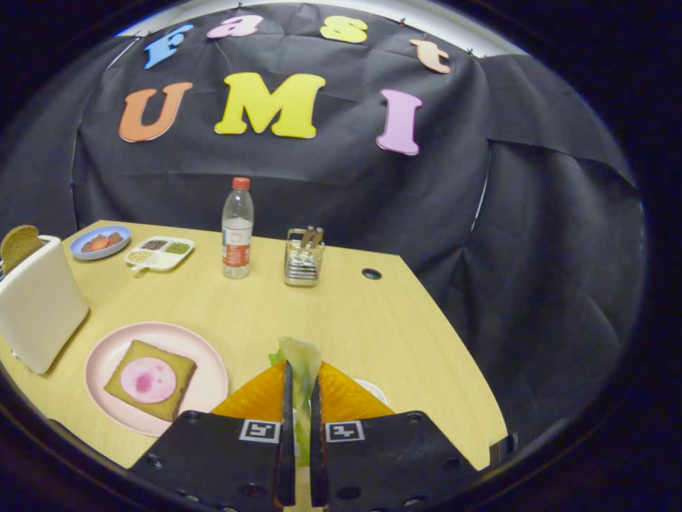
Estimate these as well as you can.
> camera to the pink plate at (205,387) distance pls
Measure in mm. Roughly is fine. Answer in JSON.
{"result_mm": 194}
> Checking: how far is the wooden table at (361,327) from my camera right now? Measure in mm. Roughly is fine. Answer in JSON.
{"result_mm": 399}
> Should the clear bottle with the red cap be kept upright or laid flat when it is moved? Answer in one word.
Upright
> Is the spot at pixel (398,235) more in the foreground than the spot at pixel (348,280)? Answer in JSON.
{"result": false}
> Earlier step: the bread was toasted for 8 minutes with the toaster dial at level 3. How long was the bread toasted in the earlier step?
8 minutes
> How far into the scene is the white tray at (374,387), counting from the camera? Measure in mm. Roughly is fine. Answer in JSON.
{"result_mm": 262}
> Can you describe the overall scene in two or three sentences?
A gripper reaches over a light wooden table set with food, including a slice of bread with a round pink topping on a plate. A white toaster, a bottle, a container of utensils and small dishes of food are also on the table. Behind it hangs a black cloth decorated with colourful letters.
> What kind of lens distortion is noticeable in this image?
Wide-angle fisheye distortion
